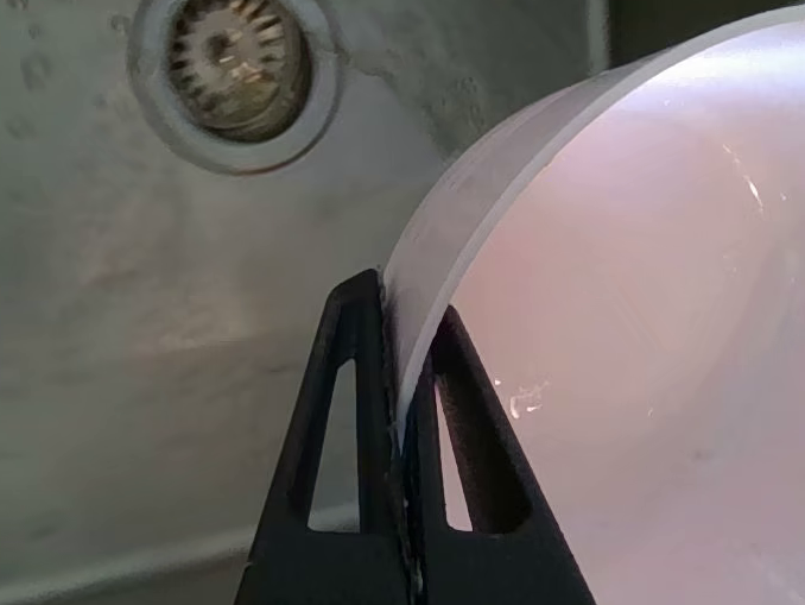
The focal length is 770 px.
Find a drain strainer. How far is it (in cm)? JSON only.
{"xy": [234, 49], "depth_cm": 39.5}
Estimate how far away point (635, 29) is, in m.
0.441
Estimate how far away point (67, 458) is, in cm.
39.1
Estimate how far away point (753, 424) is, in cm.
18.8
